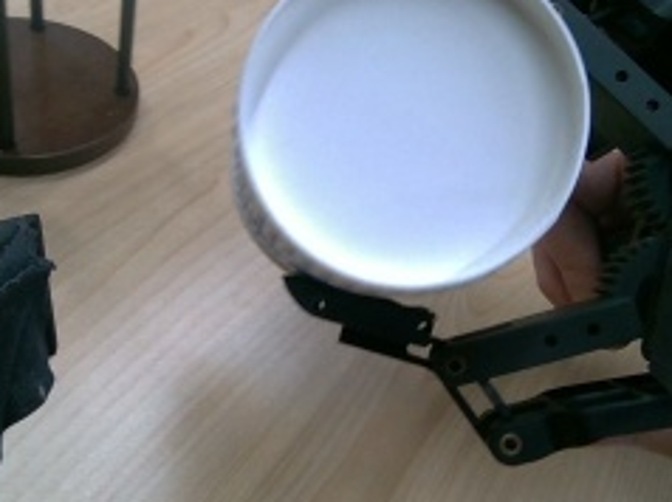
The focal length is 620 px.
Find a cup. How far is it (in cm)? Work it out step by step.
Position in the image: (410, 102)
Opposite edges: (238, 107), (588, 128)
Apparent span = √((588 − 238)² + (128 − 107)²) = 351 px
Physical span ≈ 5.9 cm
Distance from the camera = focal length × physical span ÷ apparent span = 620 × 5.9 ÷ 351 = 10.4 cm
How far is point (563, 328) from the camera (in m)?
0.146
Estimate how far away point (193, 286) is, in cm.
24.7
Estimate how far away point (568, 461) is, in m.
0.233
